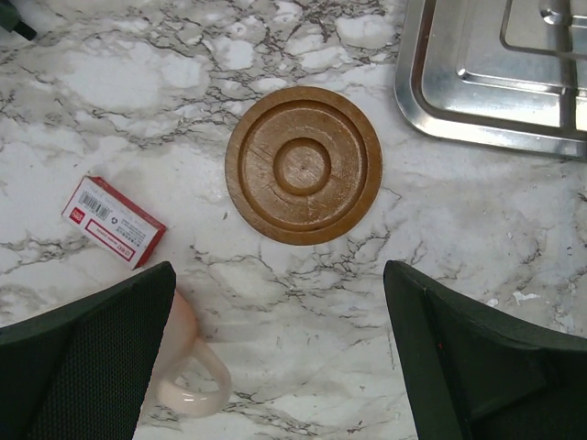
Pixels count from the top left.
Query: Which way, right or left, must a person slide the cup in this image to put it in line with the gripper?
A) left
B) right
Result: B)
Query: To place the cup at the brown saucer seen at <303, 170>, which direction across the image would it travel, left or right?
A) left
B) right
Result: B)
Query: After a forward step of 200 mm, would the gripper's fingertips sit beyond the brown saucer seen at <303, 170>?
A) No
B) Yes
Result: B)
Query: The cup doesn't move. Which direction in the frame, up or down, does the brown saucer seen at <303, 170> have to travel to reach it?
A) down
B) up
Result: A)
